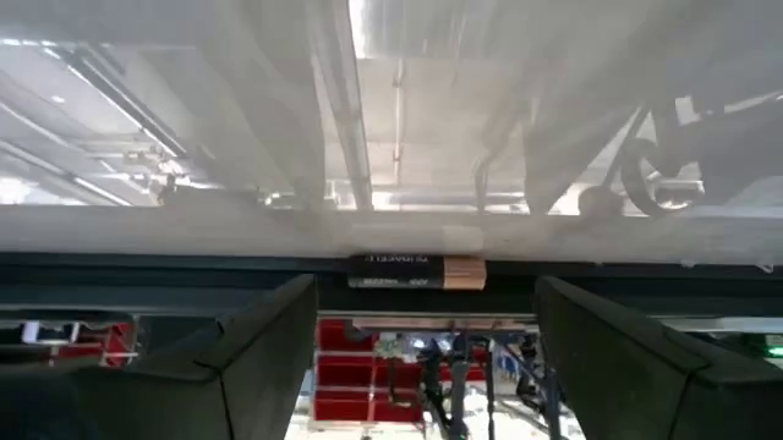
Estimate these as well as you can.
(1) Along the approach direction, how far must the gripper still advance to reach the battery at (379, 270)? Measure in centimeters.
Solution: 1.3 cm
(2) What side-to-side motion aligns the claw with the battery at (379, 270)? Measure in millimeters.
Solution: 15 mm to the left
